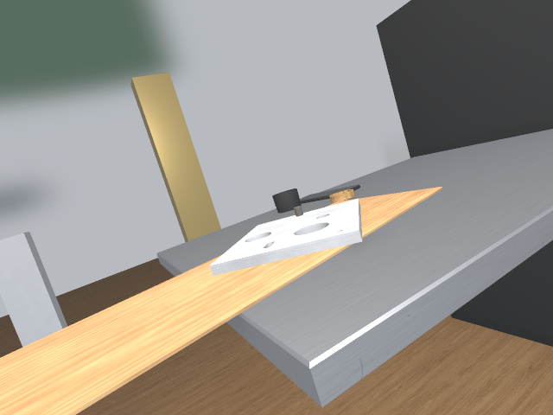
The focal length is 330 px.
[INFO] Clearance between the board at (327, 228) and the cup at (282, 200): 18 cm
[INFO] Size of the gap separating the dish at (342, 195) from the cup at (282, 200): 10 cm
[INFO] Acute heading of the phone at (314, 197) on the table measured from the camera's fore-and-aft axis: 45°
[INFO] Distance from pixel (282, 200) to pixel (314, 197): 9 cm
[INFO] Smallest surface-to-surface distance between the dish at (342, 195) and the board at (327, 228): 11 cm
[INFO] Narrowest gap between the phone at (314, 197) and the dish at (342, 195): 3 cm
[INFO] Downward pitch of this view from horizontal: 7°
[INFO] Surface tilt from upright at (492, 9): 0°
